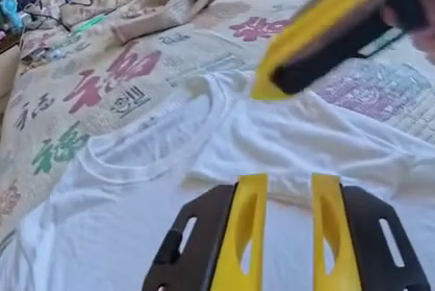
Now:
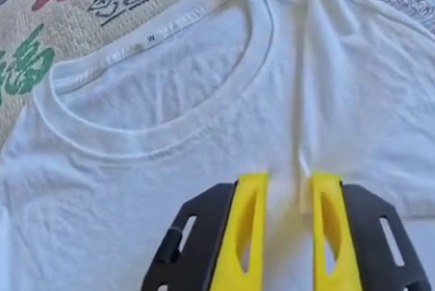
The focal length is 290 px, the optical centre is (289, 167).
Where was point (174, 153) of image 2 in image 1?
[165, 175]
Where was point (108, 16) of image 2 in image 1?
[125, 111]
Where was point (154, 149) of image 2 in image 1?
[153, 174]
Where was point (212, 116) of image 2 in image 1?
[189, 152]
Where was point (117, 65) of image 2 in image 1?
[131, 135]
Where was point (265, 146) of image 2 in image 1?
[219, 163]
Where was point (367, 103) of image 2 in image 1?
[285, 131]
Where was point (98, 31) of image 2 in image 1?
[118, 121]
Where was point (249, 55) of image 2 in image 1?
[210, 118]
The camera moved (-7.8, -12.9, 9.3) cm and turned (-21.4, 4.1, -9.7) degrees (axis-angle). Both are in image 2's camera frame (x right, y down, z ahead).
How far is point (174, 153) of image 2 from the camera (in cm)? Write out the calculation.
Match in image 1: (165, 175)
Lens distortion: too large to triangulate
Depth: about 20.8 cm
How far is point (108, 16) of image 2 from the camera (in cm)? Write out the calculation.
Match in image 1: (125, 111)
Lens distortion: too large to triangulate
Depth: about 26.3 cm
